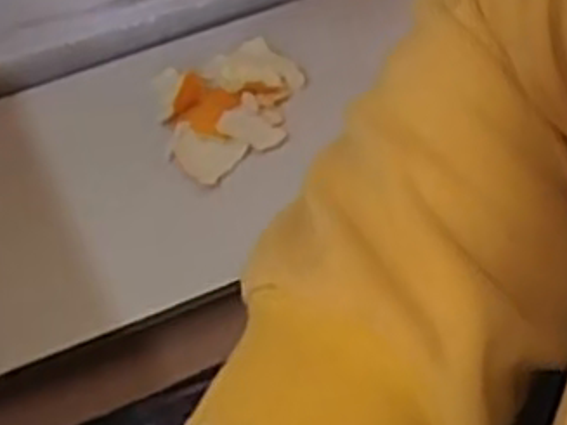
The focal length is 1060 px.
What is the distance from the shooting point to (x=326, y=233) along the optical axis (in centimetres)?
34.3

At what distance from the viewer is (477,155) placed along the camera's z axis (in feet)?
1.106

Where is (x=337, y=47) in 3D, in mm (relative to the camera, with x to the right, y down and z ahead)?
(43, -135, 856)

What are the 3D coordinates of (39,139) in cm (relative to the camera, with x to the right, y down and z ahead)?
(-18.3, -5.5, 77.6)

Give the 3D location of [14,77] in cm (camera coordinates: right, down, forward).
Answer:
(-20.6, -10.4, 79.3)

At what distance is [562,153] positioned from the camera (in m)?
0.340

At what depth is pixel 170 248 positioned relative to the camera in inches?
30.78

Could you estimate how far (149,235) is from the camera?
782 mm

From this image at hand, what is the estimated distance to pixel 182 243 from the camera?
2.576 feet

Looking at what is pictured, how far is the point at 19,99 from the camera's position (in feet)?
2.584

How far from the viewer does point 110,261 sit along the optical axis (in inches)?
30.56

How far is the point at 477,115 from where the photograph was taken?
339 mm

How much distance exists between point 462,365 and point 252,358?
0.063 meters
